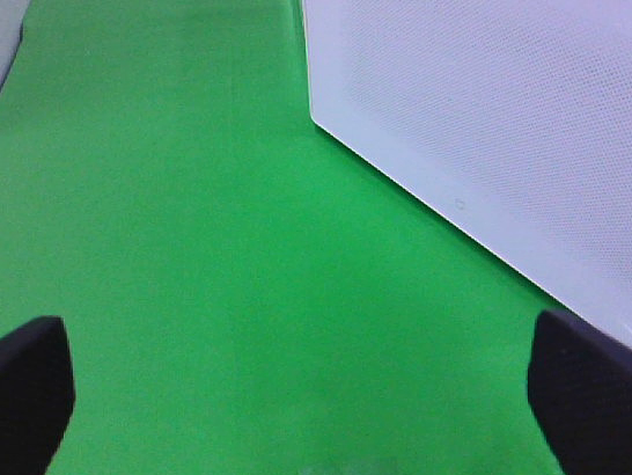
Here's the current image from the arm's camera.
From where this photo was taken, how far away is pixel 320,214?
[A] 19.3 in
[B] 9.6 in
[A]

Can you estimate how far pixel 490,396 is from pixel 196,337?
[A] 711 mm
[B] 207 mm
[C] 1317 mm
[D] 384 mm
[B]

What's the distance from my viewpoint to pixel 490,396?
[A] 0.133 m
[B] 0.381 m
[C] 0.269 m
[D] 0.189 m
[B]

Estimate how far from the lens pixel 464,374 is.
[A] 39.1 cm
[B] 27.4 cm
[A]

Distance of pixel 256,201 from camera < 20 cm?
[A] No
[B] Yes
[A]

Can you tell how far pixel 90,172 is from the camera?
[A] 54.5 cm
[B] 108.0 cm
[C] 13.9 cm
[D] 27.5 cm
[A]

